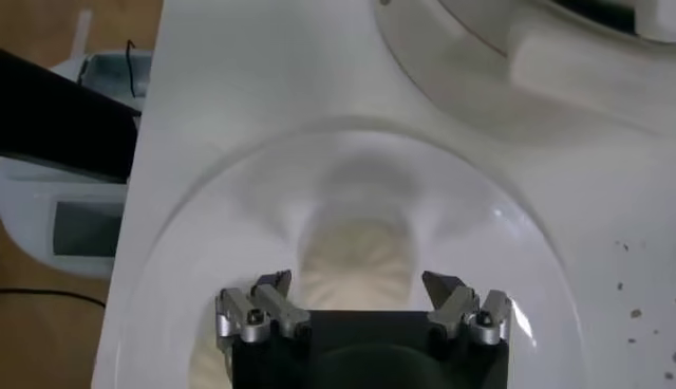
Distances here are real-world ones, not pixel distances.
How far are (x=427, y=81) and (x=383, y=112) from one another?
0.140 feet

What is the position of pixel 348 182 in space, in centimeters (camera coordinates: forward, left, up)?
(26.8, -0.5, 1.1)

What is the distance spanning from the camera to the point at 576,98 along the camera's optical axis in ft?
0.52

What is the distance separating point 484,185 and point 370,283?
0.371 ft

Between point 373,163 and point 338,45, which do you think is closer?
point 373,163

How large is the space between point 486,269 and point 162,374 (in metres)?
0.24

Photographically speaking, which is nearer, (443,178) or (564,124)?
(443,178)

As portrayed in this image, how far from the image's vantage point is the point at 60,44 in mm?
1164

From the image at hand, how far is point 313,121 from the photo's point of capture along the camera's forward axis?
0.29 meters

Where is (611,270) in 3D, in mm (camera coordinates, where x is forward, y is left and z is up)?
(272, -214, -59)

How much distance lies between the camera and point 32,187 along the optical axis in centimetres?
79.6

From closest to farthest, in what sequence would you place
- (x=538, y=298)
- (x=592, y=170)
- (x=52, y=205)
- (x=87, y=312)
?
(x=538, y=298) → (x=592, y=170) → (x=52, y=205) → (x=87, y=312)

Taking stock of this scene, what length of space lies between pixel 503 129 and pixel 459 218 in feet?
0.30

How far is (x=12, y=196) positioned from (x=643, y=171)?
1.15 metres

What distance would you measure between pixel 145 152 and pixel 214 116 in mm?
65

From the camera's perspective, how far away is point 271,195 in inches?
10.40

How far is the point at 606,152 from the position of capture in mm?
291

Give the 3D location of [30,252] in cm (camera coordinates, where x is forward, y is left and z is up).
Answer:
(79.1, 71.9, -12.9)

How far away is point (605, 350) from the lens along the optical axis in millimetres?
261

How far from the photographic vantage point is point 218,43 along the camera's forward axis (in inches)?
12.17

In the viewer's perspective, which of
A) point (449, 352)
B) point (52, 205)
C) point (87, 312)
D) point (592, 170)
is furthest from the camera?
point (87, 312)

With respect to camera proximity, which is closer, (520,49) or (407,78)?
(520,49)

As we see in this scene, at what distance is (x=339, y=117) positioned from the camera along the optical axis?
295 millimetres
